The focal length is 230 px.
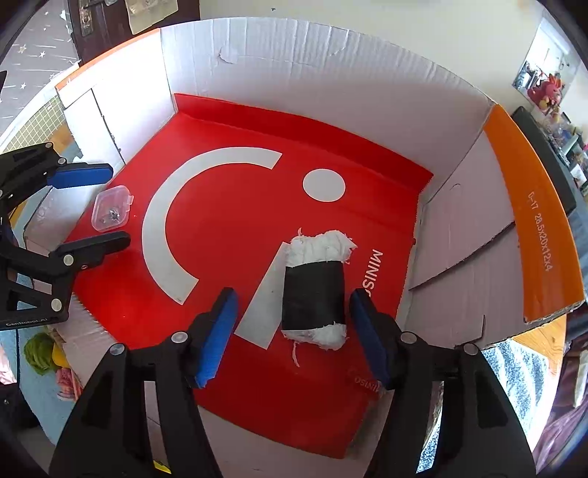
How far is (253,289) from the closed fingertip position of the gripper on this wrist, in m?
0.025

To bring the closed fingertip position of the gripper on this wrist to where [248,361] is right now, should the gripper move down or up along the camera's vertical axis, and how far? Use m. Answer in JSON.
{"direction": "down", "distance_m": 0.034}

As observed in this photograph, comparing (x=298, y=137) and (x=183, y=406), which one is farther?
(x=298, y=137)

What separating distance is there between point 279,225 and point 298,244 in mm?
23

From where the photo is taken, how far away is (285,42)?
117 millimetres

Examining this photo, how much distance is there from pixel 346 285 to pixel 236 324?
6.9 cm

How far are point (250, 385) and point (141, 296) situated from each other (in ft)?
0.294

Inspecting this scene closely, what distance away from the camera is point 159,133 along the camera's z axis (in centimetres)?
19.0

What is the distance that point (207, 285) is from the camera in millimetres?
129

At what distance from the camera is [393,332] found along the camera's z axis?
81 millimetres

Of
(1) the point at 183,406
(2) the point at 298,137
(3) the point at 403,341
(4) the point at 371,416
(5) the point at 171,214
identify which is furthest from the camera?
(2) the point at 298,137

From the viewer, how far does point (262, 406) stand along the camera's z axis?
0.101m

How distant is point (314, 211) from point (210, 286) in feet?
0.274

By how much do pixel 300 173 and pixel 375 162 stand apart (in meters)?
0.061

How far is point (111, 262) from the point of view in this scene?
0.427 ft

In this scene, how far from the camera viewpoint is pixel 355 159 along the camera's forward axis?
0.563 feet

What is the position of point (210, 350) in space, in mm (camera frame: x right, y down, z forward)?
(-32, 45, 76)

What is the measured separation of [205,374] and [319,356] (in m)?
0.069

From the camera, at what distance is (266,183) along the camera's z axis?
16.2 cm

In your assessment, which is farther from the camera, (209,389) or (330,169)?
(330,169)

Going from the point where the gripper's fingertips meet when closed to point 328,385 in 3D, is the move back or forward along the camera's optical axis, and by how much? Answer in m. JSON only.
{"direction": "back", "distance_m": 0.022}

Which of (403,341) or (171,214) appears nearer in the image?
(403,341)

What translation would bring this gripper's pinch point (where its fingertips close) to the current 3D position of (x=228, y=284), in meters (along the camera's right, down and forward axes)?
(-0.040, -0.008, 0.001)

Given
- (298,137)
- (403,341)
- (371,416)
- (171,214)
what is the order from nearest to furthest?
(403,341) < (371,416) < (171,214) < (298,137)

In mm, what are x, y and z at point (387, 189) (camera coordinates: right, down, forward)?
(74, -37, 165)

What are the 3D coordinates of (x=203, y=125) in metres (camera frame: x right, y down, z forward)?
(-0.088, -0.108, 0.192)

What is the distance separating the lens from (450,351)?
6.4 cm
